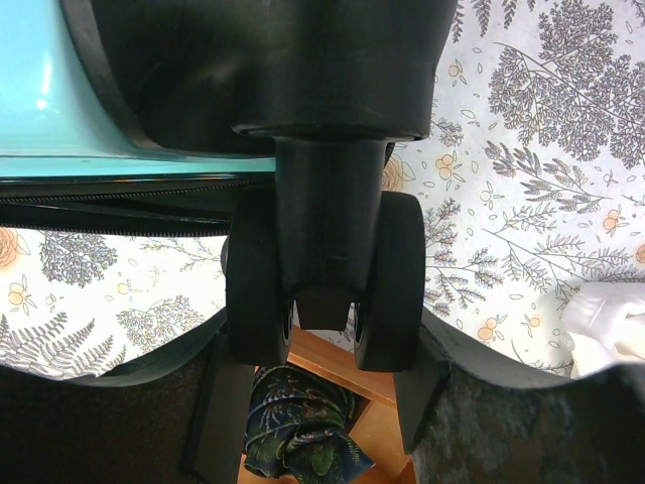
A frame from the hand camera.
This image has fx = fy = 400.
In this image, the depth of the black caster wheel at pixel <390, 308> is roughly 10 cm.
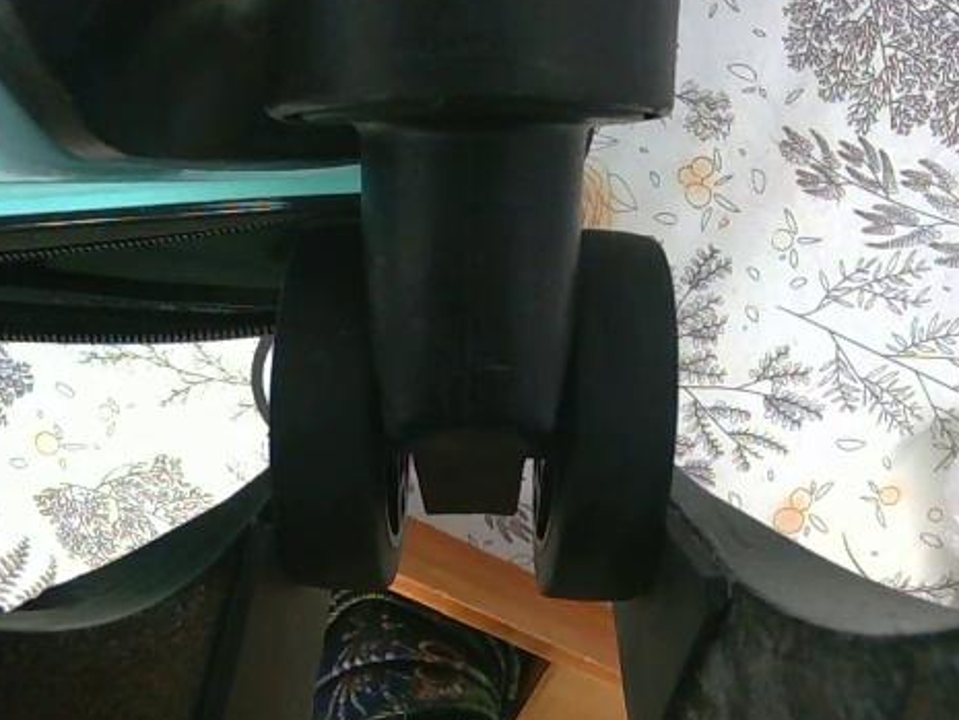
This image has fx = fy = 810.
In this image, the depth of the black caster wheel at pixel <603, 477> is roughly 10 cm.
